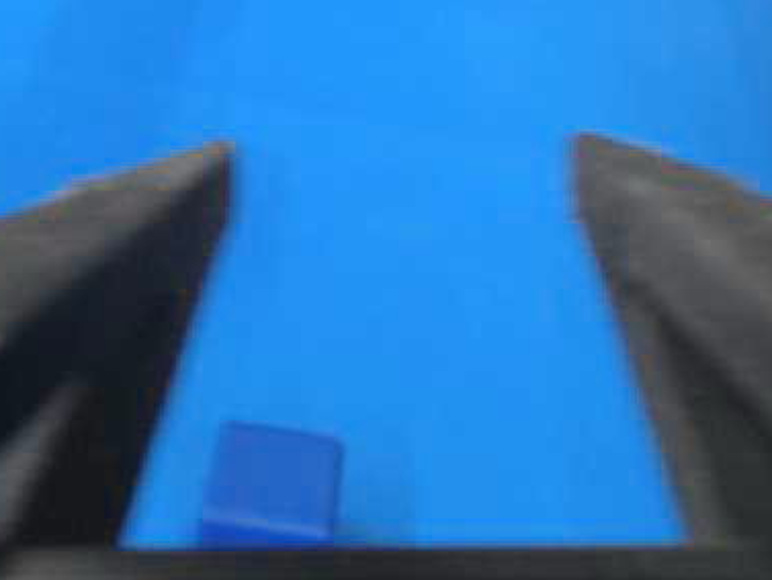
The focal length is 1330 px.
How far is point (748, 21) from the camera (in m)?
0.730
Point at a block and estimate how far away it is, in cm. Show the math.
Location: (269, 488)
Opposite edges: (206, 483), (341, 492)
Span in pixels = √((341 - 206)² + (492 - 483)²) = 135 px
Physical span ≈ 3.9 cm
Distance = focal length × physical span / span in pixels = 1330 × 3.9 / 135 = 38.4 cm
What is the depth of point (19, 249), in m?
0.110
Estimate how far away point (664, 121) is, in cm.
65.0
